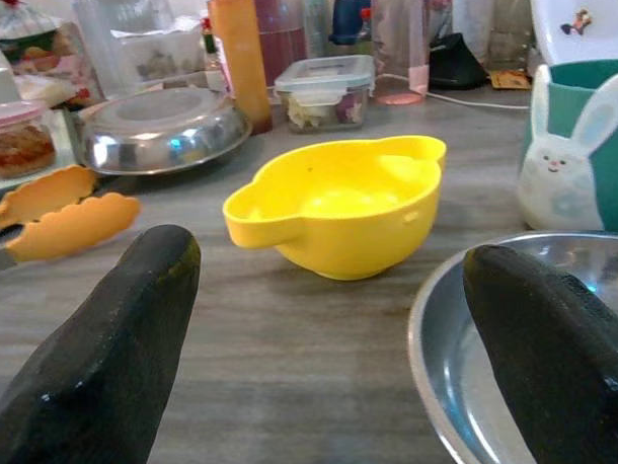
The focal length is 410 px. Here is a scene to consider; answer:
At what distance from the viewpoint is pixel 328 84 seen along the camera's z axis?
1.416 feet

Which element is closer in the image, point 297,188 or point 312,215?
point 312,215

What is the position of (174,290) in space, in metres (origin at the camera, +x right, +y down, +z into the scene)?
(-0.027, 0.012, 0.082)

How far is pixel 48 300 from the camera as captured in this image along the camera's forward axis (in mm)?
255

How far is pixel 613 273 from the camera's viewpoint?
0.637 ft

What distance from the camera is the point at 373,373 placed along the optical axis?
0.183 m

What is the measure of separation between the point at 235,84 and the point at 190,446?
1.317 ft

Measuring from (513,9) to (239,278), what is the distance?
0.586m

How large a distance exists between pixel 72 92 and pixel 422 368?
77.3cm

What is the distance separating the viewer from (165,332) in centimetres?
7.7

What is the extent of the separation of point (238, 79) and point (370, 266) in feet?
1.105

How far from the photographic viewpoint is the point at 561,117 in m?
0.205

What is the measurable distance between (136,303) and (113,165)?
35.0 centimetres

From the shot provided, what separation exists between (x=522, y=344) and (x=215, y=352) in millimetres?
159

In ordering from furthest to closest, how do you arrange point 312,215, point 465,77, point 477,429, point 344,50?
1. point 344,50
2. point 465,77
3. point 312,215
4. point 477,429

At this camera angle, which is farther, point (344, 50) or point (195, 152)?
point (344, 50)

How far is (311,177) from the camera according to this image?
280mm

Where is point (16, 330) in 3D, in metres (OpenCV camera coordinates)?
(-0.168, 0.057, 0.234)

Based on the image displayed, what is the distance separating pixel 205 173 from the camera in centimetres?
41.5

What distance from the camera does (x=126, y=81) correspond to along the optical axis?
0.716 meters

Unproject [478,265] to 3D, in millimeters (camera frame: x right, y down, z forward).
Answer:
(39, 8, 95)

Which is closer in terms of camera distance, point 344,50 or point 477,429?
point 477,429

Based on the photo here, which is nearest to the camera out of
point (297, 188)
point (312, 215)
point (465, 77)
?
point (312, 215)
